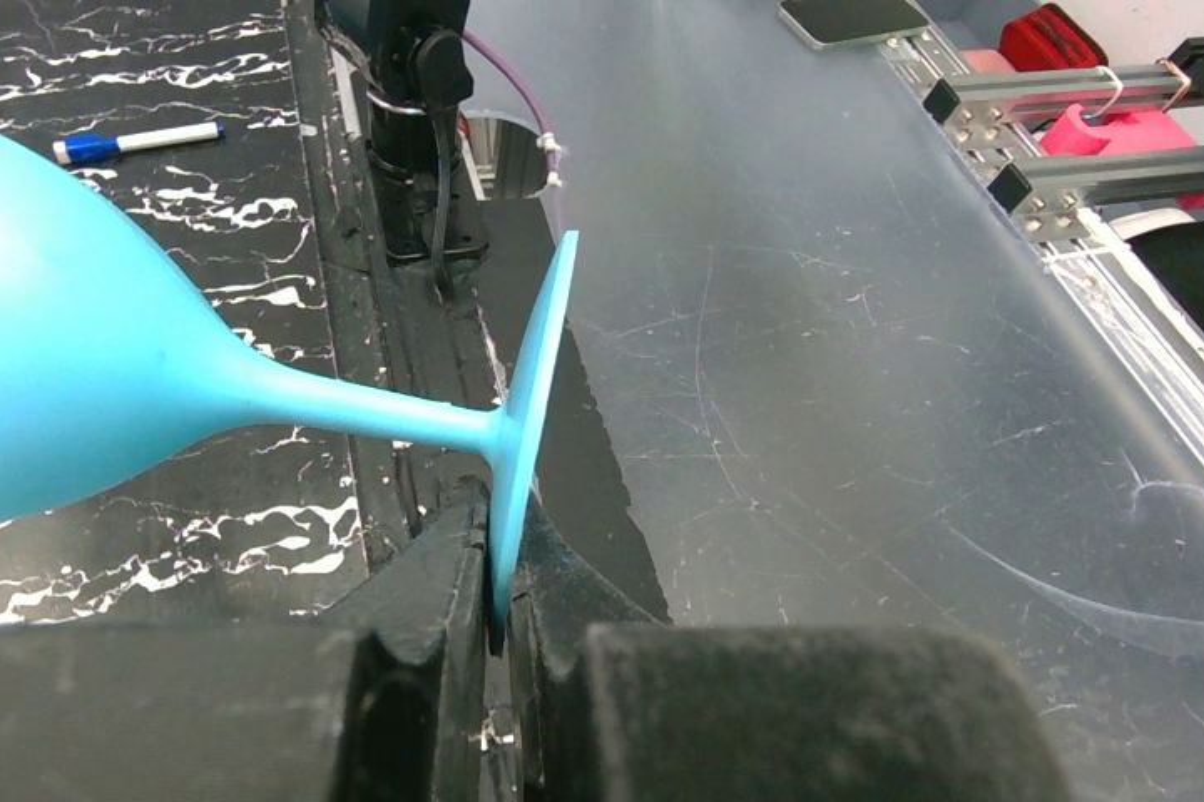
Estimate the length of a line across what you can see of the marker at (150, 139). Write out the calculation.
Real span ≈ 11.2 cm
Opposite edges: (54, 153), (223, 129)
Apparent span = √((223 − 54)² + (153 − 129)²) = 171 px
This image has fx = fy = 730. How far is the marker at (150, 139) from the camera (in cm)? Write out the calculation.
Depth = focal length × real span ÷ apparent span = 730 × 11.2 ÷ 171 = 47.8 cm
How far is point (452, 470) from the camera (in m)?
0.412
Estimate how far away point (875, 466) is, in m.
0.441
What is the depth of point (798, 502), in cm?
42.1
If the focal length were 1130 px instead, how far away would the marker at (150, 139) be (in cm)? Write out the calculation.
Depth = focal length × real span ÷ apparent span = 1130 × 11.2 ÷ 171 = 74.0 cm
